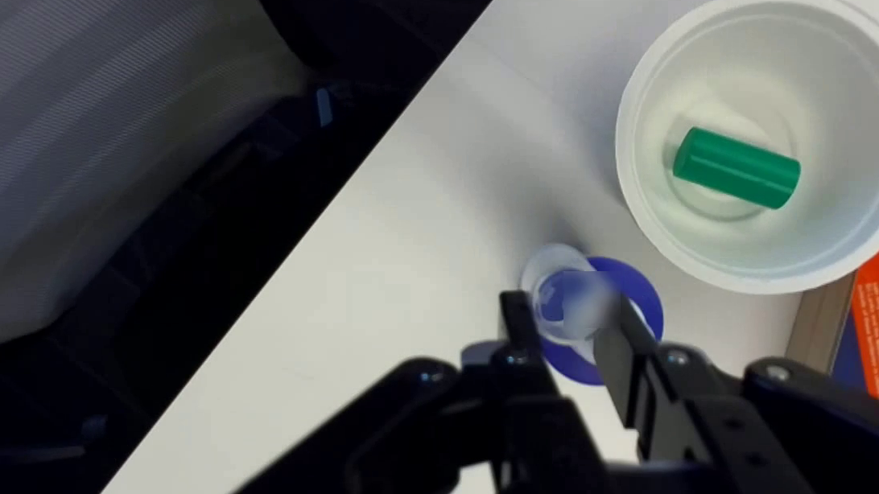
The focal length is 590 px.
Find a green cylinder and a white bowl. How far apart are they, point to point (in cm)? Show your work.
Green cylinder: pixel (736, 169), depth ≈ 33.3 cm
White bowl: pixel (860, 95), depth ≈ 32.4 cm
Offset across the image ≈ 7.5 cm
Depth offset = 33.3 − 32.4 = 0.9 cm
Straight-line distance = √(offset across the image² + depth offset²) = √(7.5² + 0.9²) = 7.6 cm
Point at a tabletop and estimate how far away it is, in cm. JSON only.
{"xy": [385, 257], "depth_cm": 37.7}
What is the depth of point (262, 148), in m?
0.78
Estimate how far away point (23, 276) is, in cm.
51.1
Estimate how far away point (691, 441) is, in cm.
9.8
